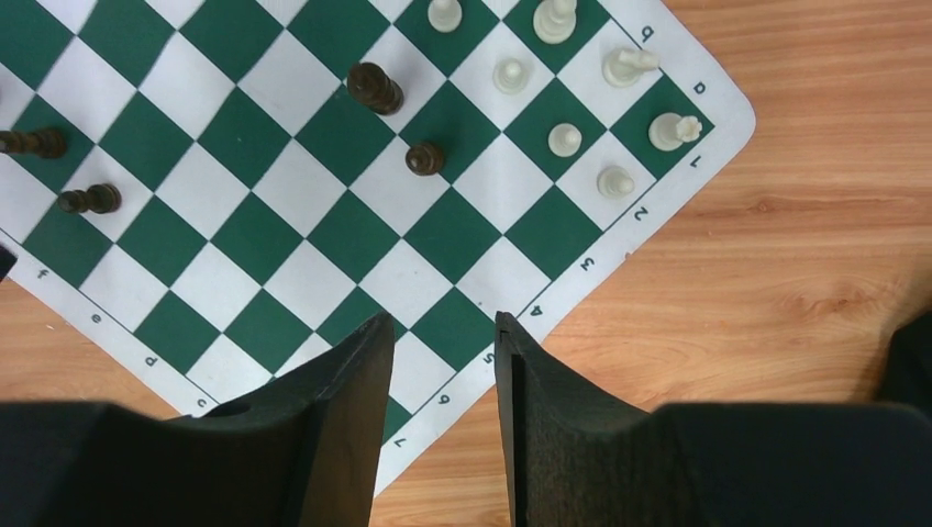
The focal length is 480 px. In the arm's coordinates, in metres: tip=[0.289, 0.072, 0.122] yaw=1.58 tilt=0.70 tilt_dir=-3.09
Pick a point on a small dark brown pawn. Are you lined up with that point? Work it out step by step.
Small dark brown pawn: pixel (425, 154)
Spot straight below the gripper: (456, 264)
Gap right in the picture ≈ -0.011 m
Gap up in the picture ≈ 0.056 m
Picture right, in the arm's axes = (cos(yaw), sin(yaw)) = (cos(1.58), sin(1.58)) = (-0.009, 1.000)
Picture up, in the arm's axes = (-sin(yaw), cos(yaw)) = (-1.000, -0.009)
Move = gap right × picture right + gap up × picture up = -0.011 × (-0.009, 1.000) + 0.056 × (-1.000, -0.009) = (-0.056, -0.012) m
Target = tip + move = (0.289, 0.072) + (-0.056, -0.012) = (0.233, 0.060) m
Length of the move = √((-0.056)² + (-0.012)²) = 0.057 m
Lined up (within 0.02 m)? 0.057 ≥ 0.02, so no
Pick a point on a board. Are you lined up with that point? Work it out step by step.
Board: pixel (276, 235)
Spot straight below the gripper: (456, 264)
Gap right in the picture ≈ -0.096 m
Gap up in the picture ≈ 0.015 m
Picture right, in the arm's axes = (cos(yaw), sin(yaw)) = (cos(1.58), sin(1.58)) = (-0.009, 1.000)
Picture up, in the arm's axes = (-sin(yaw), cos(yaw)) = (-1.000, -0.009)
Move = gap right × picture right + gap up × picture up = -0.096 × (-0.009, 1.000) + 0.015 × (-1.000, -0.009) = (-0.014, -0.096) m
Target = tip + move = (0.289, 0.072) + (-0.014, -0.096) = (0.275, -0.024) m
Length of the move = √((-0.014)² + (-0.096)²) = 0.097 m
Lined up (within 0.02 m)? 0.097 ≥ 0.02, so no
